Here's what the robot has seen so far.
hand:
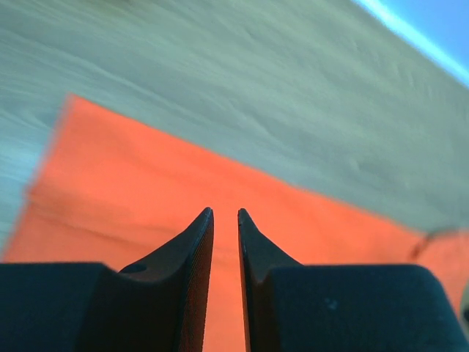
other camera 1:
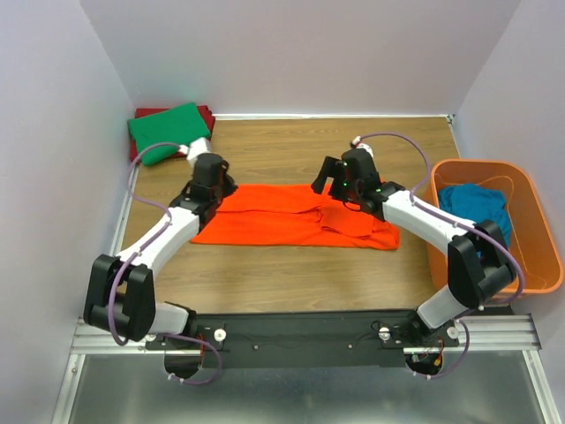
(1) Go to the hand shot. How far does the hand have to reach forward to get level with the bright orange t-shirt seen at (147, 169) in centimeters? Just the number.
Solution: 9.8
